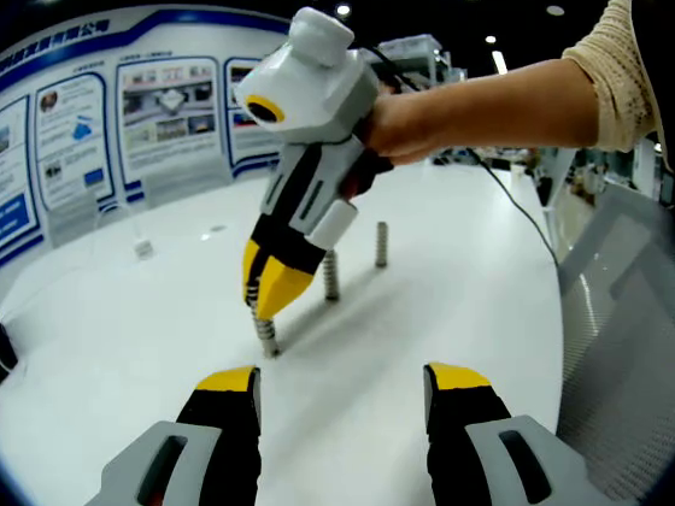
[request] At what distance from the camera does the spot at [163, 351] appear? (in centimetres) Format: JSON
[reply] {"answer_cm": 19}
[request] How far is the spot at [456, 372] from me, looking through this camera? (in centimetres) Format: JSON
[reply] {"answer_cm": 9}
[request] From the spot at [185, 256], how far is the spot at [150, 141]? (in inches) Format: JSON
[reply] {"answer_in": 73}
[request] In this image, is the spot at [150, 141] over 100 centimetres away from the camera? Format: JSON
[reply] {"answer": true}
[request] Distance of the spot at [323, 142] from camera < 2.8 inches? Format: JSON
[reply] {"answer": false}
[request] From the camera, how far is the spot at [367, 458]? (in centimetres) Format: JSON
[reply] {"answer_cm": 11}
